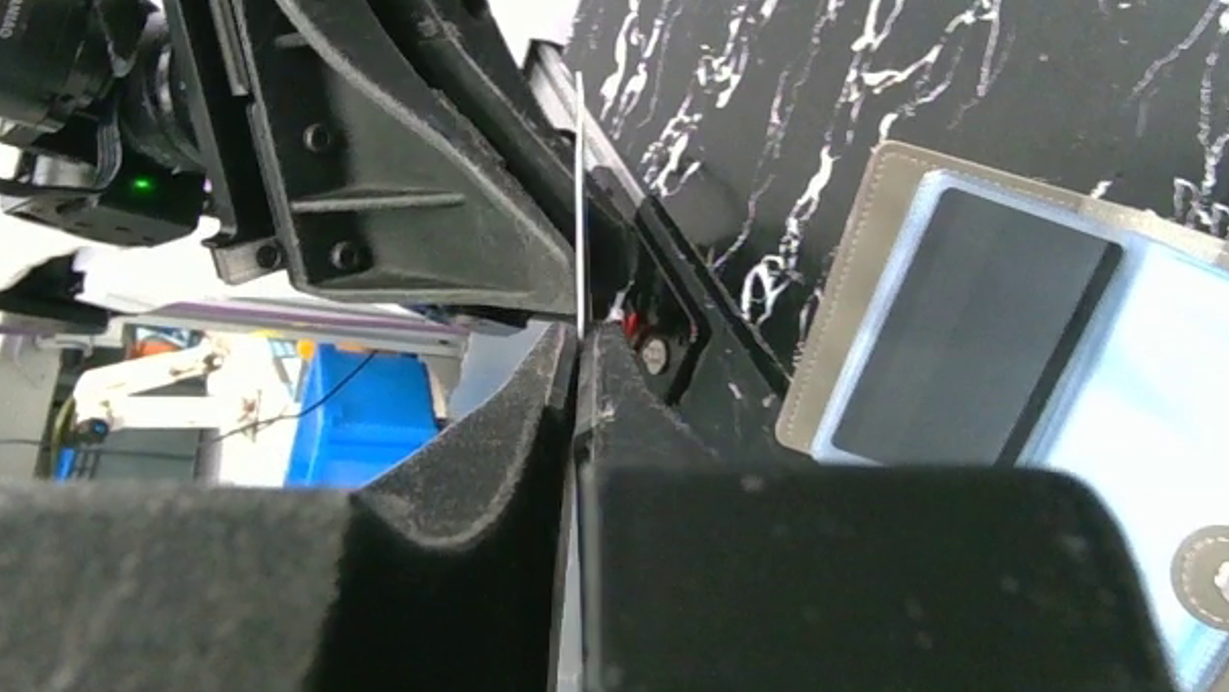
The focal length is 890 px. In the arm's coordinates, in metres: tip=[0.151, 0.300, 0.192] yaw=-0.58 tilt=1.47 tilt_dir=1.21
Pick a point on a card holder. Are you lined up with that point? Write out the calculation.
Card holder: at (1057, 334)
Spot straight below the gripper: (1197, 431)
Error right in the image: about -0.030 m
Error up in the image: about 0.034 m
Image right, in the arm's axes = (cos(yaw), sin(yaw)) = (cos(-0.58), sin(-0.58)) = (0.836, -0.548)
Image up, in the arm's axes = (-sin(yaw), cos(yaw)) = (0.548, 0.836)
Move = error right * image right + error up * image up = -0.030 * (0.836, -0.548) + 0.034 * (0.548, 0.836) = (-0.006, 0.045) m
New position = tip + move = (0.151, 0.300) + (-0.006, 0.045) = (0.145, 0.345) m
Distance to move = sqrt((-0.006)^2 + 0.045^2) = 0.045 m
Lined up (within 0.02 m)? 0.045 >= 0.02, so no
